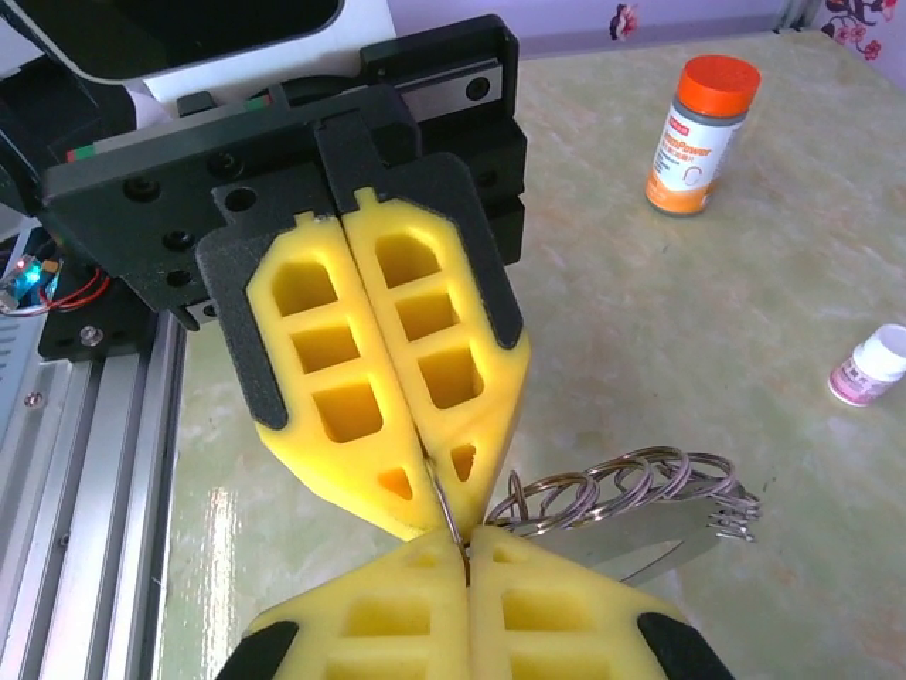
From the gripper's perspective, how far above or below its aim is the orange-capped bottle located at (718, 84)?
0.075 m up
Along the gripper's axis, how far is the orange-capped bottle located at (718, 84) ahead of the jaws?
0.338 m
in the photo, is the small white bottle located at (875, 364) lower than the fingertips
no
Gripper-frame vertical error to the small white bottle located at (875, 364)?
0.073 m down
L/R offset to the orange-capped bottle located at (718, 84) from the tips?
0.174 m to the right
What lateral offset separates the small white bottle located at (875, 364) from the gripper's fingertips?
0.241 m to the right
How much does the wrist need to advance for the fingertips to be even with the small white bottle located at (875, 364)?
0.213 m
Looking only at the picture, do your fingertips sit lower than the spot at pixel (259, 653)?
no
